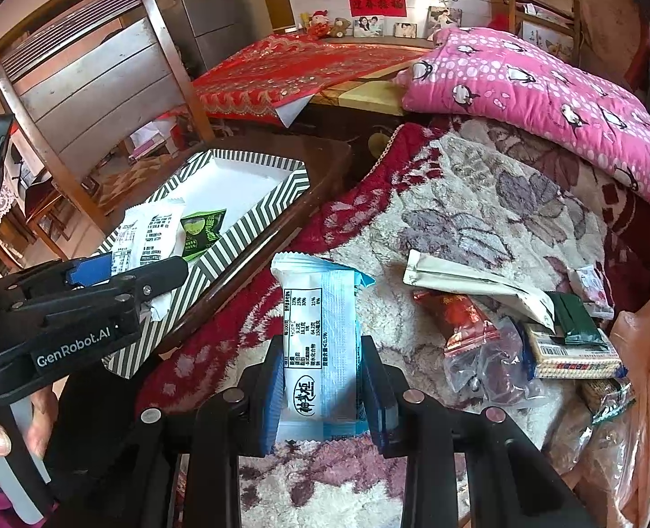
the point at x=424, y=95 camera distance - 15.8 inches
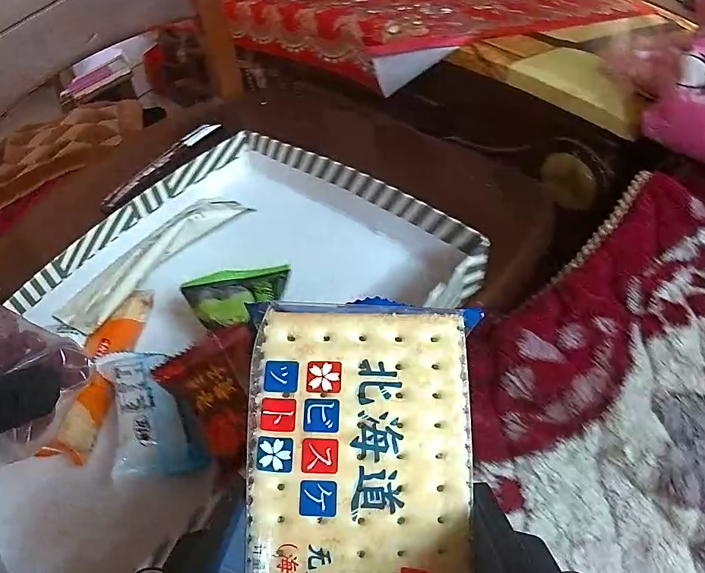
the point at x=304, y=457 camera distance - 4.2 inches
